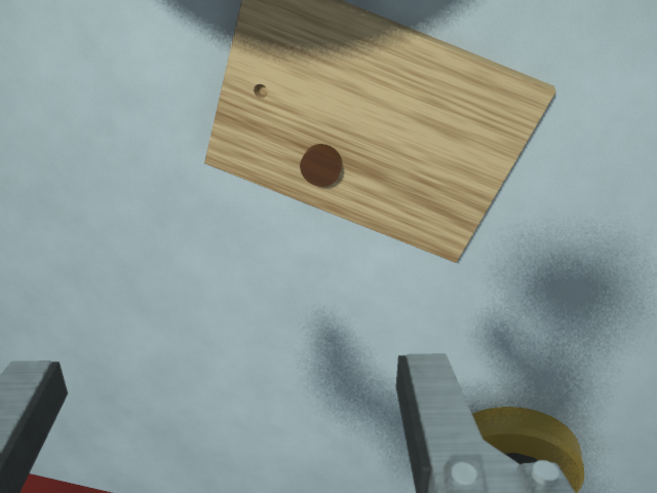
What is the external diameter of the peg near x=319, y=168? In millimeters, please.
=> 21
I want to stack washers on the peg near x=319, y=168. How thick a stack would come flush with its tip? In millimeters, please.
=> 7
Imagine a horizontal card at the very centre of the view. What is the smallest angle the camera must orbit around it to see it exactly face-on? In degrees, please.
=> 35
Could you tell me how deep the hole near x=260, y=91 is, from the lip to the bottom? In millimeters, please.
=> 6
